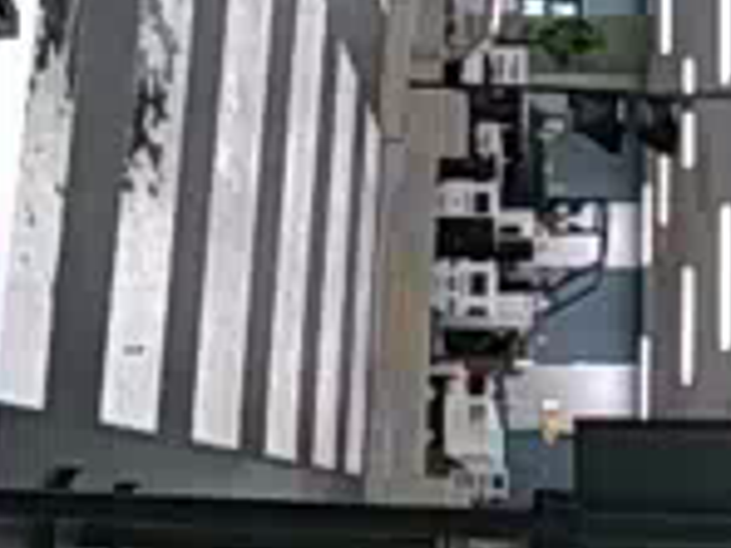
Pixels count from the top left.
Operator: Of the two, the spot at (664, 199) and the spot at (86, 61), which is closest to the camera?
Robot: spot at (86, 61)
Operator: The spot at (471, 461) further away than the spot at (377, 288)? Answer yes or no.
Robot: Yes.
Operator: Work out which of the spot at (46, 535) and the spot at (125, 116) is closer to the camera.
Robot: spot at (46, 535)
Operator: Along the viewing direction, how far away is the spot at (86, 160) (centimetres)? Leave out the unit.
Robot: 265
